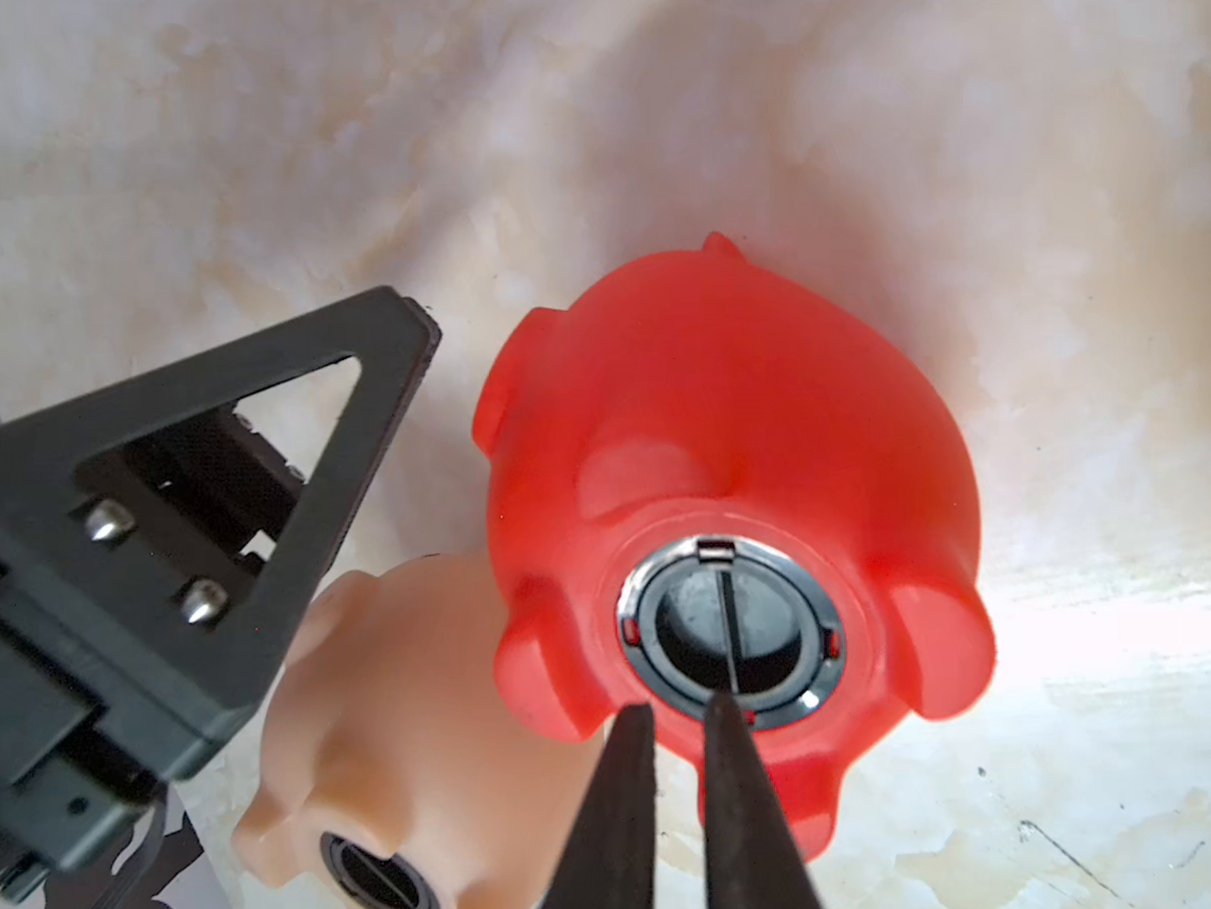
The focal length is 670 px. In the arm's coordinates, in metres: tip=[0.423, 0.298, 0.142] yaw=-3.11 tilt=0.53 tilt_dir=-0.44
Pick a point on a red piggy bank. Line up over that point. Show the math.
Red piggy bank: at (737, 512)
Where the gripper would land: (765, 612)
Gap right in the image ≈ -0.003 m
Gap up in the image ≈ 0.020 m
Image right, in the arm's axes = (cos(yaw), sin(yaw)) = (cos(-3.11), sin(-3.11)) = (-1.000, -0.032)
Image up, in the arm's axes = (-sin(yaw), cos(yaw)) = (0.032, -1.000)
Move = gap right × image right + gap up × image up = -0.003 × (-1.000, -0.032) + 0.020 × (0.032, -1.000) = (0.004, -0.020) m
New position = tip + move = (0.423, 0.298) + (0.004, -0.020) = (0.427, 0.278) m
Distance to move = √(0.004² + (-0.020)²) = 0.02040 m
Lined up before moving (within 0.02 m)? 0.02040 ≥ 0.02, so no
